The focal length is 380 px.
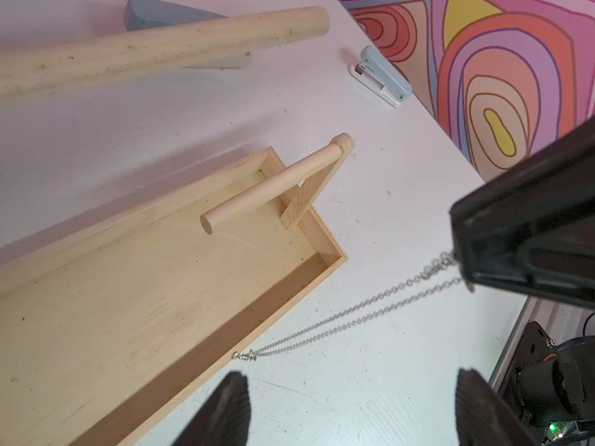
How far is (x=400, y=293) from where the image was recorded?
0.48 metres

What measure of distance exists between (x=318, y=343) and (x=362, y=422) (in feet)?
0.27

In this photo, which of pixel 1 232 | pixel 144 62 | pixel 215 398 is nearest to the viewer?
pixel 215 398

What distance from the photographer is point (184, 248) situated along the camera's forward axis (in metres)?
0.40

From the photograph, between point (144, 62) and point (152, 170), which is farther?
point (152, 170)

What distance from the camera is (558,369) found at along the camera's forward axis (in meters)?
0.39

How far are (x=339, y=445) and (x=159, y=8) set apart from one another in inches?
18.16

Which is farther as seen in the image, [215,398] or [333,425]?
[333,425]

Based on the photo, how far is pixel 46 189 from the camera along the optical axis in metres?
0.37

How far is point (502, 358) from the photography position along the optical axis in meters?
0.50

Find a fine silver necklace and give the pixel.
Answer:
(351, 319)

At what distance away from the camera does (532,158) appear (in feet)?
0.26

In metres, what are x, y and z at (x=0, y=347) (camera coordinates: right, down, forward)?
(-0.211, 0.081, 0.321)

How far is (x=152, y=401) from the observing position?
1.119 ft

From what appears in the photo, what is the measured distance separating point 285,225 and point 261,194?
168mm

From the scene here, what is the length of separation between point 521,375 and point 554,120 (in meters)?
0.39

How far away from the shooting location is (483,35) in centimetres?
58.9

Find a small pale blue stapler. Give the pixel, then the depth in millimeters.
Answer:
(378, 74), 588 millimeters

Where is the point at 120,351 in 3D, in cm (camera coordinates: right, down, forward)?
(-14.0, 9.5, 34.6)
